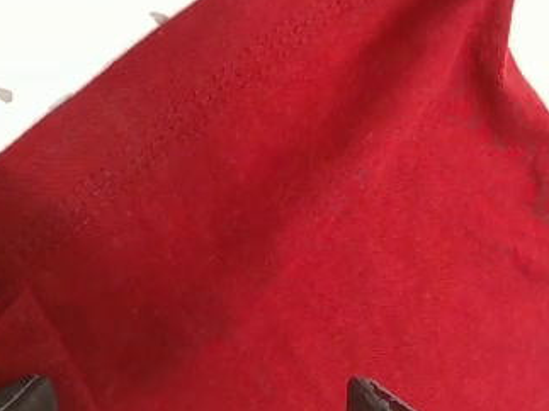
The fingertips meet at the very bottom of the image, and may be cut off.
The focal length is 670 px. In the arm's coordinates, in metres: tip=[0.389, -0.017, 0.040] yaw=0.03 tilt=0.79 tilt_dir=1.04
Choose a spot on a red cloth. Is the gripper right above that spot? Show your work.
Red cloth: at (308, 192)
Where the gripper would land: (147, 357)
Offset right in the picture ≈ 0.048 m
Offset up in the picture ≈ 0.042 m
Picture right, in the arm's axes = (cos(yaw), sin(yaw)) = (cos(0.03), sin(0.03)) = (1.000, 0.030)
Picture up, in the arm's axes = (-sin(yaw), cos(yaw)) = (-0.030, 1.000)
Move = offset right × picture right + offset up × picture up = 0.048 × (1.000, 0.030) + 0.042 × (-0.030, 1.000) = (0.047, 0.043) m
New position = tip + move = (0.389, -0.017) + (0.047, 0.043) = (0.436, 0.026) m
Length of the move = √(0.047² + 0.043²) = 0.064 m
Lined up (within 0.02 m)? 0.064 ≥ 0.02, so no
